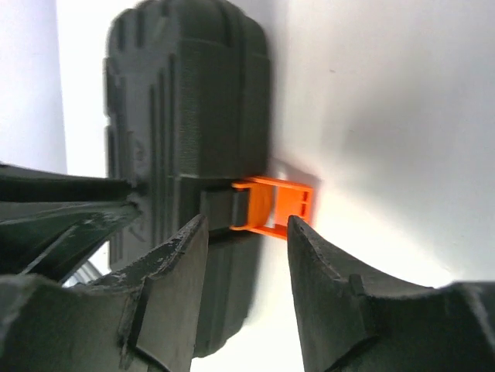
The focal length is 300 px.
Q1. the tool case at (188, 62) less than 100 millimetres from the end effector fingertips
True or false?
A1. true

Q2. Looking at the image, how far left or right of the fingertips is the orange latch? (Unit: millimeters)
A2. right: 28 millimetres

Q3. How far forward must the end effector still travel before its fingertips draw even with the orange latch? (Unit: millimeters)
A3. 28 millimetres

